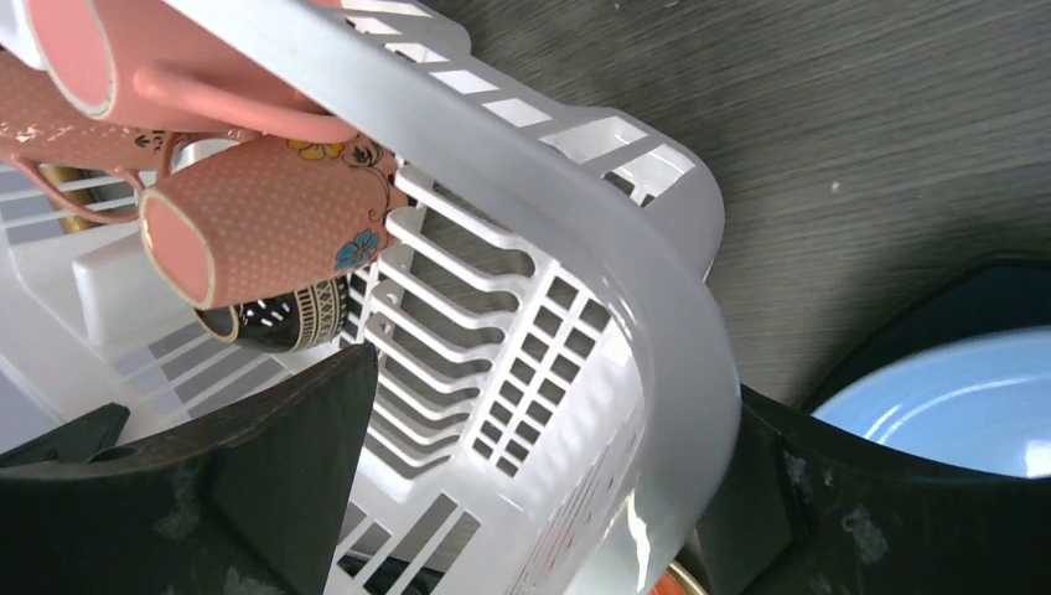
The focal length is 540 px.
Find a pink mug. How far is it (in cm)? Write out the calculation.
Pixel: (264, 217)
Edges: (150, 256), (393, 175)
Span in pixels = √((393 − 150)² + (256 − 175)²) = 256 px
Real span ≈ 11.1 cm
Distance = focal length × real span / span in pixels = 540 × 11.1 / 256 = 23.4 cm
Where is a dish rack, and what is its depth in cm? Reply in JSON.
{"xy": [553, 428], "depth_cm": 30.8}
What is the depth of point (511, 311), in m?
0.301
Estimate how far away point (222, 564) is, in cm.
7.6
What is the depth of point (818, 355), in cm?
22.6
